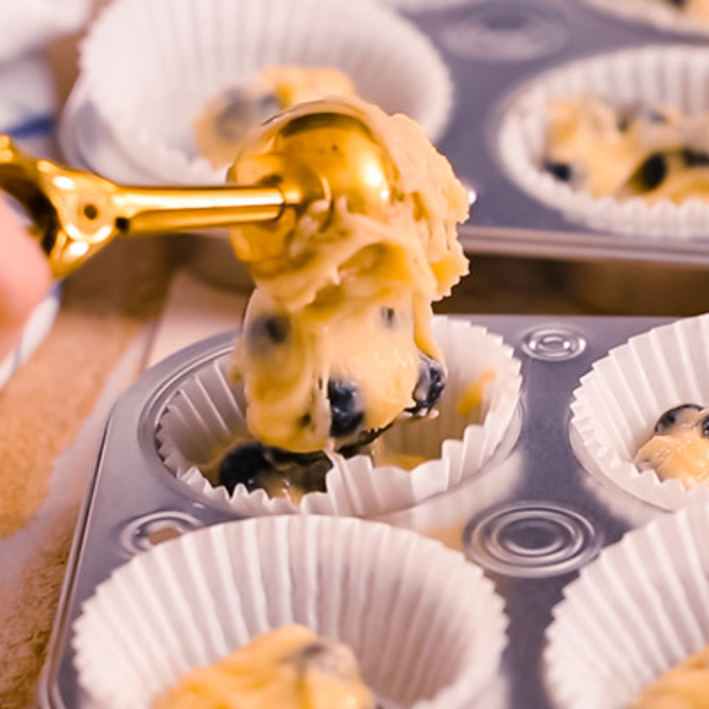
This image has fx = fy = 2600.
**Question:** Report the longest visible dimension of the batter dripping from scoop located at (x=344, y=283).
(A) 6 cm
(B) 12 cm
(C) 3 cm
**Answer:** (A)

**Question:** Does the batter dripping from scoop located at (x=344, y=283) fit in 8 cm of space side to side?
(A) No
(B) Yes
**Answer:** (B)

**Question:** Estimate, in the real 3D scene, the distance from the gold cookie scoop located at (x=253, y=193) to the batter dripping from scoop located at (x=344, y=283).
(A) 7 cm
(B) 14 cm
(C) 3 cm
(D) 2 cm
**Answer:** (C)

